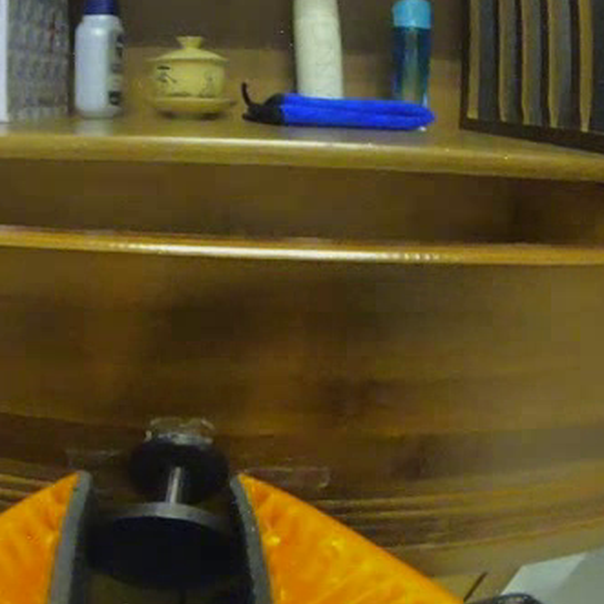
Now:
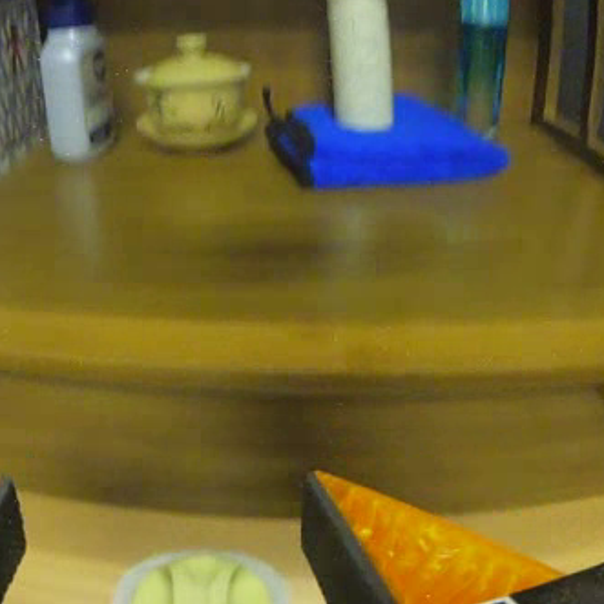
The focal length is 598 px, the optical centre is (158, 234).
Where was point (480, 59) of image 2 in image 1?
[411, 53]
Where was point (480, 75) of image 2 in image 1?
[411, 65]
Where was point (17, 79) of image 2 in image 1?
[53, 55]
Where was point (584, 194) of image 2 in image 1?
[496, 139]
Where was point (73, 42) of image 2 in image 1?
[103, 24]
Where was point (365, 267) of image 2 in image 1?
[325, 144]
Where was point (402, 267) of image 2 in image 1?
[353, 138]
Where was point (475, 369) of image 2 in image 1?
[413, 156]
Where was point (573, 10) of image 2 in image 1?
[486, 28]
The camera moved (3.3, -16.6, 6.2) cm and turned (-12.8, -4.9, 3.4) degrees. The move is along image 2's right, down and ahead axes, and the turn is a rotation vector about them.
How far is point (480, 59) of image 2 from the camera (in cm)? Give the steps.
In image 1: (411, 53)
Lens distortion: too large to triangulate
Depth ≈ 36.1 cm
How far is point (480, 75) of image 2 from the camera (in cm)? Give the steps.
In image 1: (411, 65)
Lens distortion: too large to triangulate
Depth ≈ 36.9 cm
